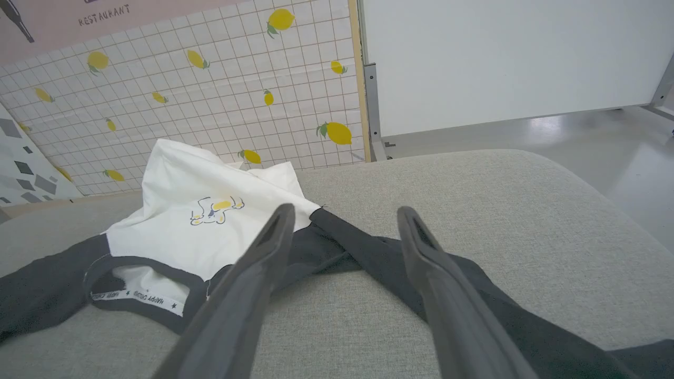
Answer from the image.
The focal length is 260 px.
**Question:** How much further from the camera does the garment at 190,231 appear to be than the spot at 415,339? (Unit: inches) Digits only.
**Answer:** 5.2

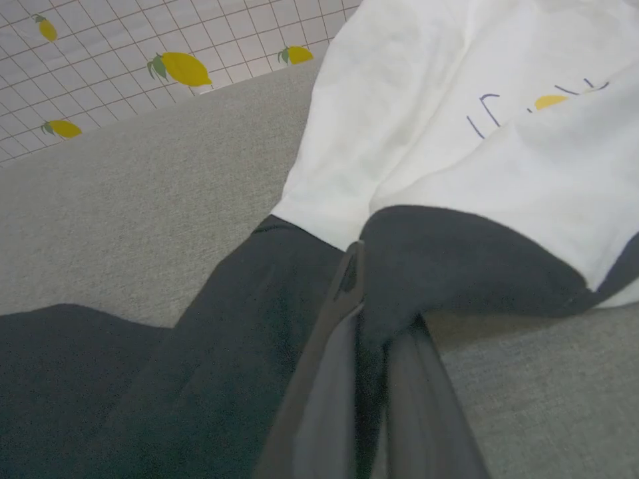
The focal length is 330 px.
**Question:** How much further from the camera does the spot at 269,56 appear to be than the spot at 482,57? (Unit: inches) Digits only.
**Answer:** 21.4

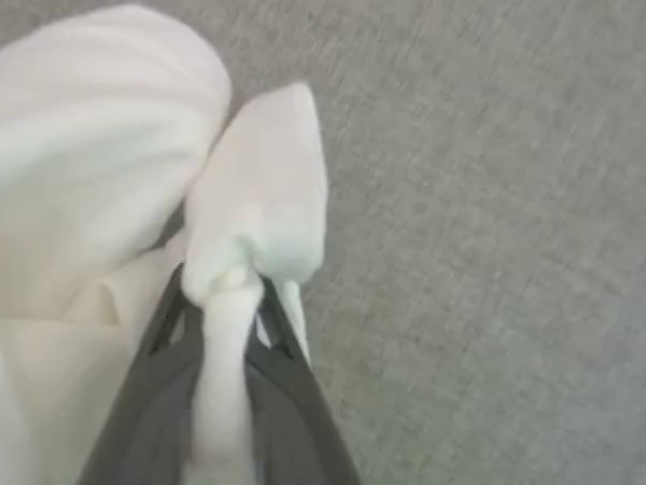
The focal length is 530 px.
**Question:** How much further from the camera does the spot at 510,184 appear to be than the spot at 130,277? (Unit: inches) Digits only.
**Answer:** 1.1

